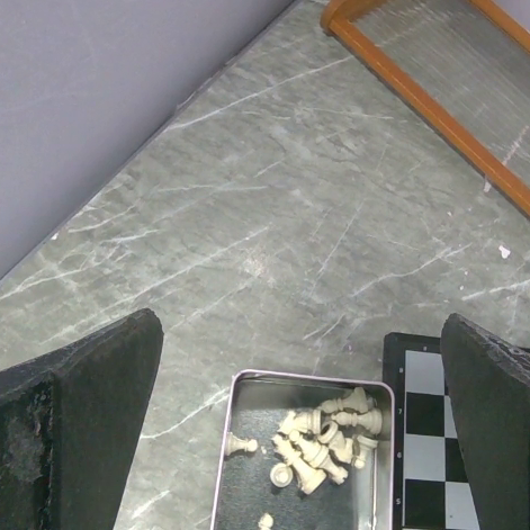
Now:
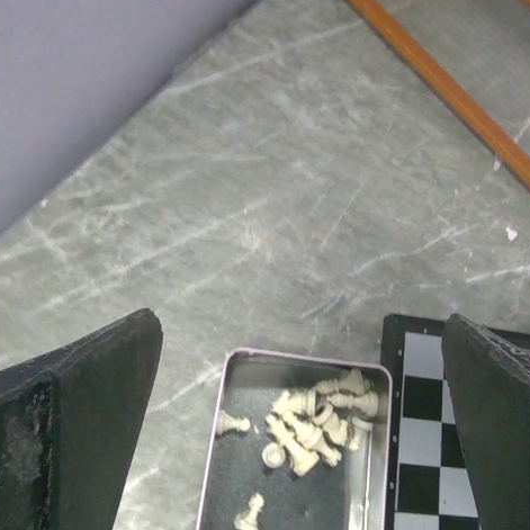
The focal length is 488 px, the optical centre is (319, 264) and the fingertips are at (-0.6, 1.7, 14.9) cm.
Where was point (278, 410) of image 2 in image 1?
[284, 430]
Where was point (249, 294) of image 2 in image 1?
[253, 318]
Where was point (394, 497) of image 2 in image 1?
[401, 513]
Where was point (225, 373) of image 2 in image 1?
[232, 394]
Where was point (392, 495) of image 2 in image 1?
[398, 511]
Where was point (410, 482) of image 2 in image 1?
[416, 497]
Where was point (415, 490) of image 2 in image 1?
[421, 505]
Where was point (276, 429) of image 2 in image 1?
[283, 449]
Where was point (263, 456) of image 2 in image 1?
[271, 475]
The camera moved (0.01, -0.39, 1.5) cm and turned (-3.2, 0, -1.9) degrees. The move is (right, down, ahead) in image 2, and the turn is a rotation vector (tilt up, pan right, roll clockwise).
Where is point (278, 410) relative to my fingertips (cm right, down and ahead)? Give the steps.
Same point in image 1: (284, 430)
Lens distortion: small
Without the rotation = (284, 430) rotated by (3.2, 0, 1.9) degrees = (280, 399)
Disparity in y = 399 − 410 = -11 px
Pixels from centre = 399 − 264 = 135 px
Depth = (focal length × move down − pixels from centre × move ahead) / disparity = (488 × (-0.39) − 135 × 1.5) / (-11) = (-190.32 − 202.5) / (-11) = -392.82 / (-11) = 35.7 cm
Right of the camera = (x − centre x) × depth / focal length = (278 − 319) × 35.7 / 488 = -3.0 cm
Down from the camera = (y − centre y) × depth / focal length = (410 − 264) × 35.7 / 488 = 10.7 cm
From the fingertips = (right, down, depth) − fingertips = (-3.0, 10.7, 35.7) − (-0.6, 1.7, 14.9) = (-2.4, 9.0, 20.8) cm
Between the fingers? no
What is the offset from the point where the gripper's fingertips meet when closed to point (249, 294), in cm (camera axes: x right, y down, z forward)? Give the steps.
Same point in image 1: (253, 318)
Lens distortion: small
Without the rotation = (253, 318) rotated by (3.2, 0, 1.9) degrees = (252, 288)
Disparity in y = 288 − 294 = -6 px, too small to triangulate
Depth by eye ≈ 38.2 cm
Right of the camera = (x − centre x) × depth / focal length = (249 − 319) × 38.2 / 488 = -5.5 cm
Down from the camera = (y − centre y) × depth / focal length = (294 − 264) × 38.2 / 488 = 2.3 cm
From the fingertips = (right, down, depth) − fingertips = (-5.5, 2.3, 38.2) − (-0.6, 1.7, 14.9) = (-4.9, 0.6, 23.3) cm
Between the fingers? no
